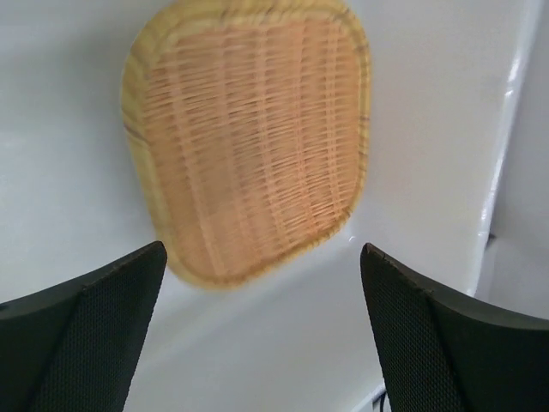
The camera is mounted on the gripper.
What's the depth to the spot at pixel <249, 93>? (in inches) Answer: 9.3
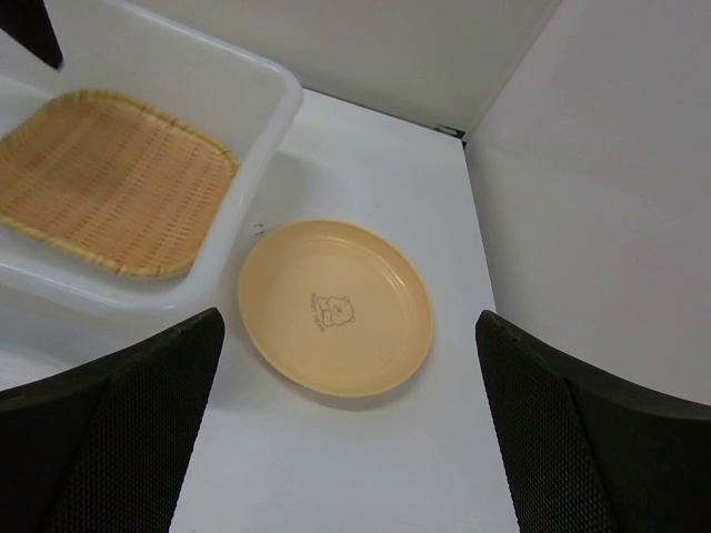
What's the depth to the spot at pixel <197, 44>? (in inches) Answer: 17.4
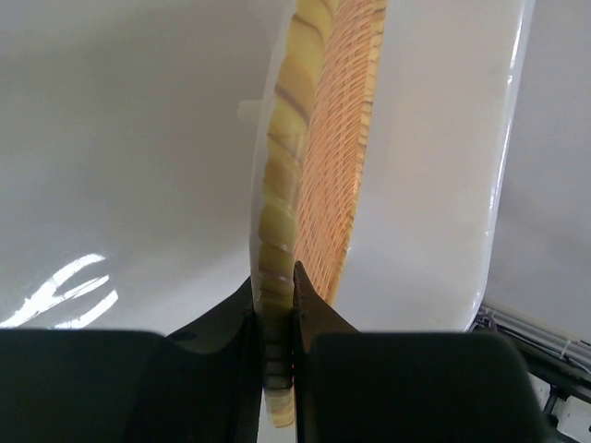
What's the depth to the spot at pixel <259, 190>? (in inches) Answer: 3.1
